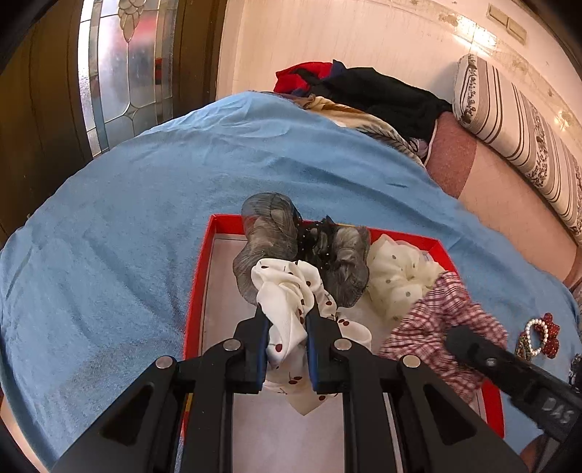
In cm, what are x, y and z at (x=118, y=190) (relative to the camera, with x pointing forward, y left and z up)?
(21.8, 21.8, 6.8)

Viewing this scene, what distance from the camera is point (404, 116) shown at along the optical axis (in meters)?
0.470

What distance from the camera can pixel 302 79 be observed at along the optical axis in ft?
1.826

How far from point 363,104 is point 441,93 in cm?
33.8

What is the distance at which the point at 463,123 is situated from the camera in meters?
0.359

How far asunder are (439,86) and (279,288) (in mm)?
827

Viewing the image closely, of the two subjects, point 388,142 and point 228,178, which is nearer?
point 228,178

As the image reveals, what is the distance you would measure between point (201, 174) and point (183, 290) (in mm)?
167

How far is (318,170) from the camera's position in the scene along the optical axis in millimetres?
307

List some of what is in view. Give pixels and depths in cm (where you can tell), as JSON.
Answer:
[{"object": "red-rimmed tray", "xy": [198, 277], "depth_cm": 14.3}, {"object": "cream dotted scrunchie", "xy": [397, 277], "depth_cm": 16.8}, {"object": "striped pillow", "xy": [527, 120]}, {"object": "plaid scrunchie", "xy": [437, 320], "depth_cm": 11.3}, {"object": "blue bedsheet", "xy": [145, 204], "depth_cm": 21.1}, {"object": "red scrunchie", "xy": [551, 347]}]

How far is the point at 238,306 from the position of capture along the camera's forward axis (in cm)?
16.1

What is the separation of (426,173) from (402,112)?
199 mm

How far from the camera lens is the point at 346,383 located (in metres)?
0.062

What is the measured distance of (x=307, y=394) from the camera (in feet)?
0.295

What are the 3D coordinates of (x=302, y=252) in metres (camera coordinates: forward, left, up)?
(0.151, -0.008, -0.006)

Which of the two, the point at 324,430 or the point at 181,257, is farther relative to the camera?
the point at 181,257

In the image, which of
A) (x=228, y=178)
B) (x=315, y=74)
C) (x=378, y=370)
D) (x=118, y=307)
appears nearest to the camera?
(x=378, y=370)

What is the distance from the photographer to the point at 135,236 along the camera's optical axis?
0.594 feet
